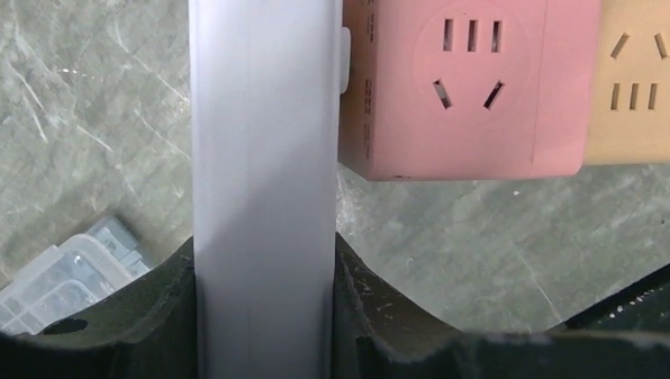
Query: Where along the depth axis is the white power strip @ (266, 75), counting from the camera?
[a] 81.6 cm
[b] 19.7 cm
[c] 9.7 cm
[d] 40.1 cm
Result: c
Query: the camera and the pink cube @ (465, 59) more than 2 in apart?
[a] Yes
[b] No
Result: a
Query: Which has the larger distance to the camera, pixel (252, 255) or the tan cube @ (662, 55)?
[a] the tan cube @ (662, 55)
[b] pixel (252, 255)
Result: a
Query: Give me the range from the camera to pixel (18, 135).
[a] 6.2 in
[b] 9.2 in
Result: b
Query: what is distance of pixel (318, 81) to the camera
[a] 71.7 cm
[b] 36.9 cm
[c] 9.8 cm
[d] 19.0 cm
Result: c
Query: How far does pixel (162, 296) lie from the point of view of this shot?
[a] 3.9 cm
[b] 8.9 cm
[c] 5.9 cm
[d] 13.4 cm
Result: b
